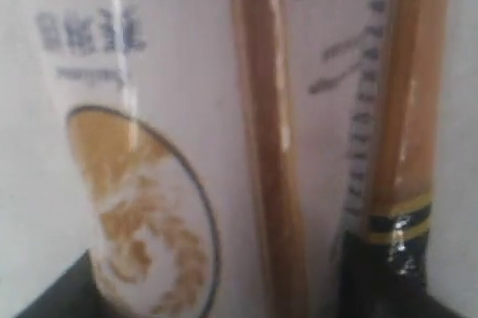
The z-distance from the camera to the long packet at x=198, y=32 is seven centimetres.
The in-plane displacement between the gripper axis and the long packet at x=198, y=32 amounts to zero centimetres left and six centimetres up.
